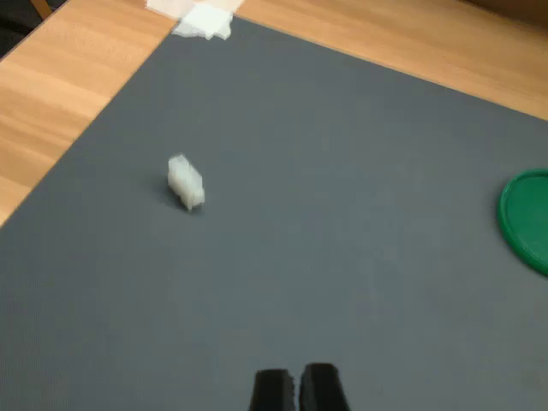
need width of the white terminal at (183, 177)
roughly 1.9 centimeters
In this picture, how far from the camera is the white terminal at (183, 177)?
roughly 31.4 centimeters
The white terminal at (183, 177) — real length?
roughly 3.3 centimeters
